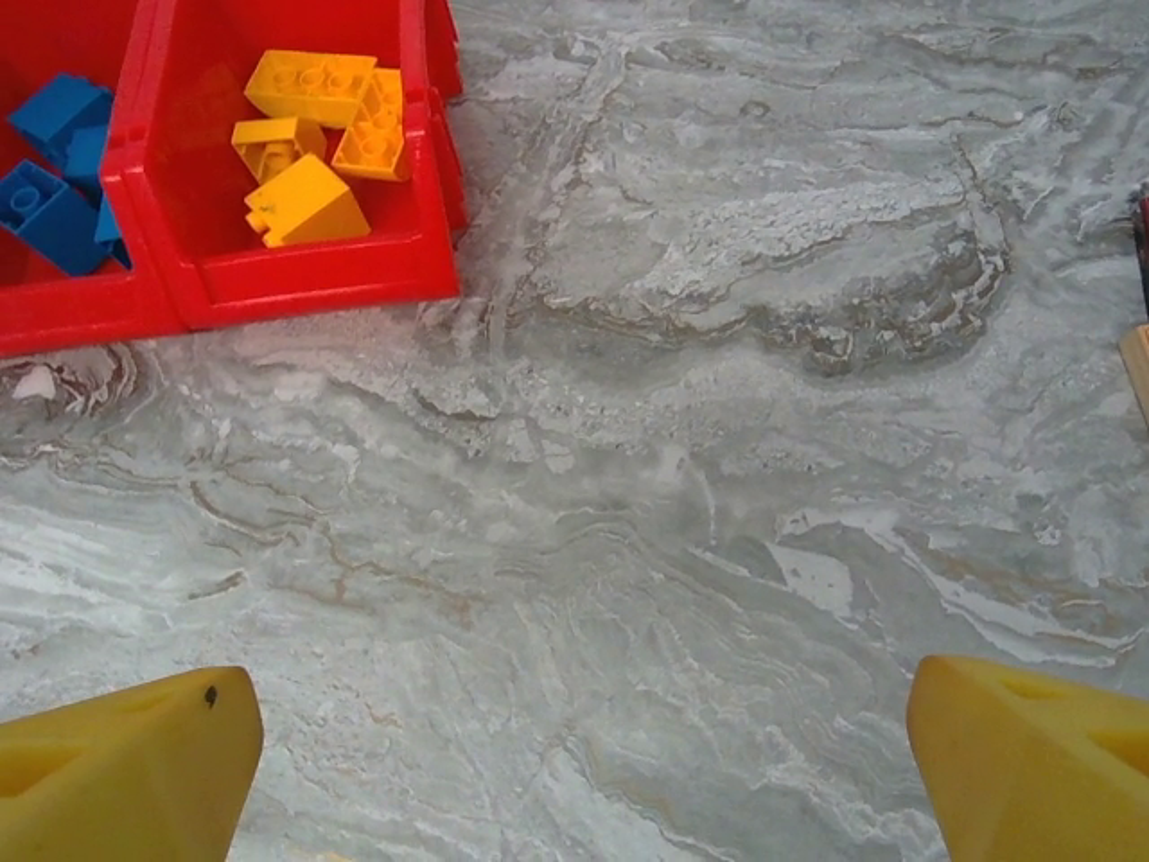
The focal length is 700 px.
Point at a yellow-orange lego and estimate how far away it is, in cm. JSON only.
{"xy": [320, 88], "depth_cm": 35.5}
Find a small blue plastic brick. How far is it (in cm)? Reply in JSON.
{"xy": [45, 211], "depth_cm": 31.2}
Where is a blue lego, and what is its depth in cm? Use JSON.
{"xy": [85, 148], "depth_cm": 33.9}
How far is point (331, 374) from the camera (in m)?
0.317
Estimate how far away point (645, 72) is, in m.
0.368
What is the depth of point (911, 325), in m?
0.298
